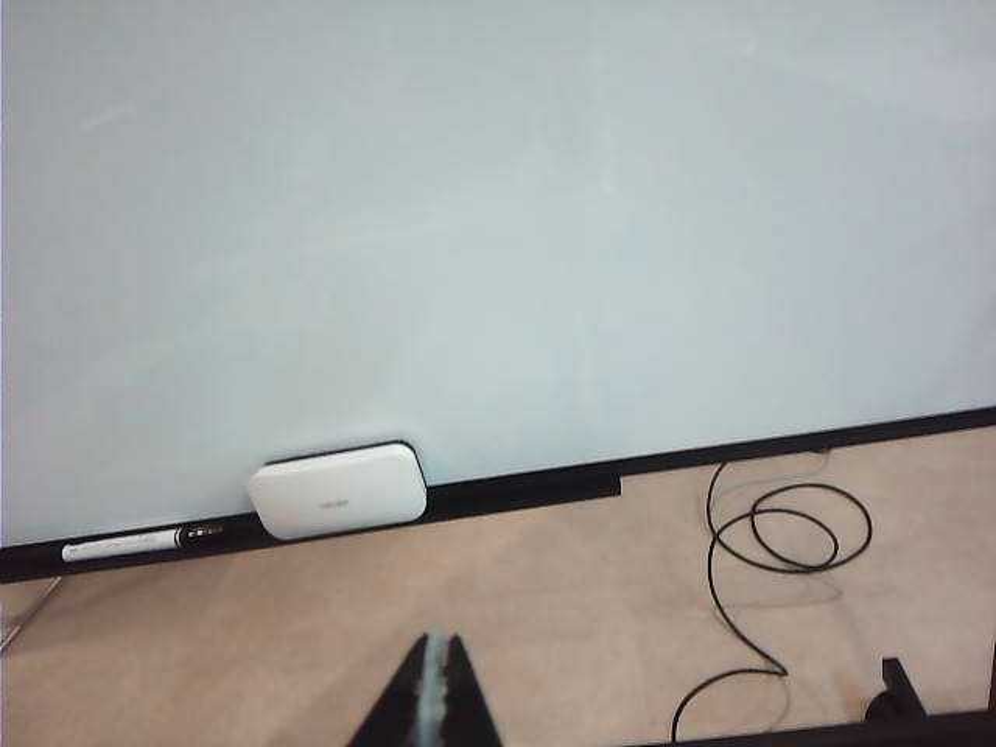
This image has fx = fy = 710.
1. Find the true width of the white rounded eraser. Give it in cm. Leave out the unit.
6.0
